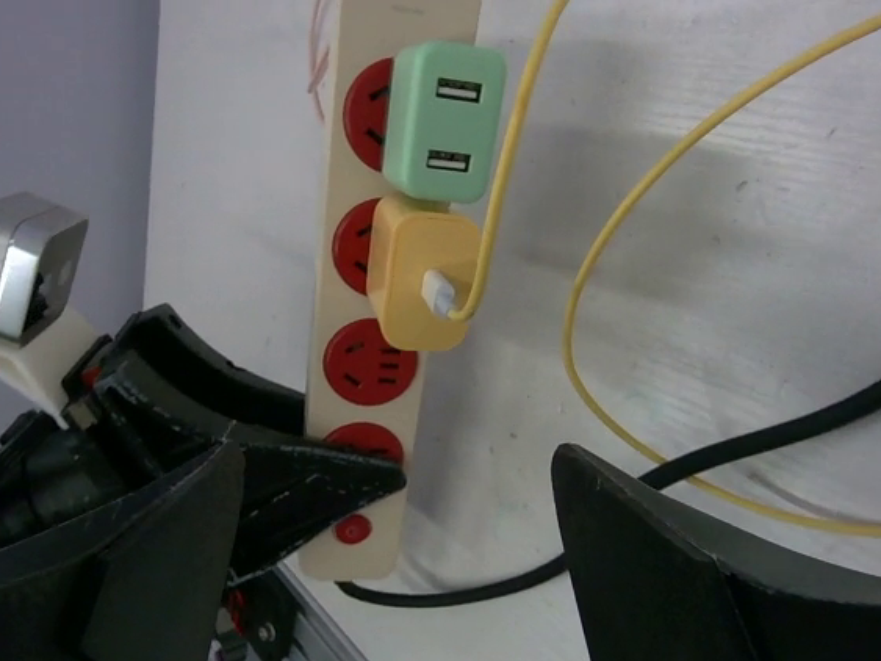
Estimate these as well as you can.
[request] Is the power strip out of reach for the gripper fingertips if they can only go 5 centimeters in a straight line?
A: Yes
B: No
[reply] A
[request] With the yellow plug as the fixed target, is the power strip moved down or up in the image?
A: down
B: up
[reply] B
